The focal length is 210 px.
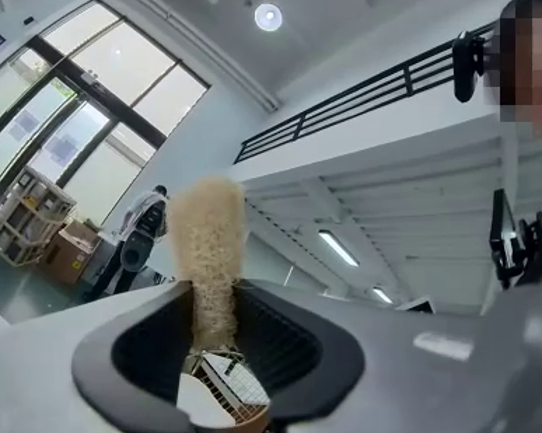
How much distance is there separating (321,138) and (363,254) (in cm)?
265.2

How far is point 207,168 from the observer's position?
4098mm

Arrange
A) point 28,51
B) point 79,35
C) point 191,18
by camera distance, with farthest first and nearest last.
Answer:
1. point 191,18
2. point 79,35
3. point 28,51

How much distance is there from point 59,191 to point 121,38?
4126 millimetres

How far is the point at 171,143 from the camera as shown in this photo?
360.3cm

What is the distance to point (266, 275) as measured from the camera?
17.395 ft

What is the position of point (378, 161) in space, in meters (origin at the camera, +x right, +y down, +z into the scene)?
(0.965, -0.446, 1.826)

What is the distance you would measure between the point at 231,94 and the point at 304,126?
2534mm

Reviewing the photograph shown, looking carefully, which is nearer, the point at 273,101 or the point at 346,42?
the point at 346,42

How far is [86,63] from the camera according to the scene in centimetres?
242.9

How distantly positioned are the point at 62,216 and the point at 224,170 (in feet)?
10.420

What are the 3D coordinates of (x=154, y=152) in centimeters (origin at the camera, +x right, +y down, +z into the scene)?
(-220.2, -122.0, 349.5)

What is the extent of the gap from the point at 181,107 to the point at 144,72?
3.822ft

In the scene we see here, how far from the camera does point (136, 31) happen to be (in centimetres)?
305.3

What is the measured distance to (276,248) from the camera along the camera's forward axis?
17.963 feet

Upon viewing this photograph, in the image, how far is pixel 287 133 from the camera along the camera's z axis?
334.1 cm

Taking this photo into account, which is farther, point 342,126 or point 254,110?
point 254,110

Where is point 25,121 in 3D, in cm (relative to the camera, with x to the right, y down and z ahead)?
(-417.3, -153.4, 182.9)

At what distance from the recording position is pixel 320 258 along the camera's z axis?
612.5 cm

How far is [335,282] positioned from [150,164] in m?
6.255

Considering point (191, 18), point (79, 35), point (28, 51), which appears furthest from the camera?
point (191, 18)

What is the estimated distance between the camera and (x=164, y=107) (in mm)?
3604

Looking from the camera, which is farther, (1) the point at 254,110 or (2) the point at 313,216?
(1) the point at 254,110
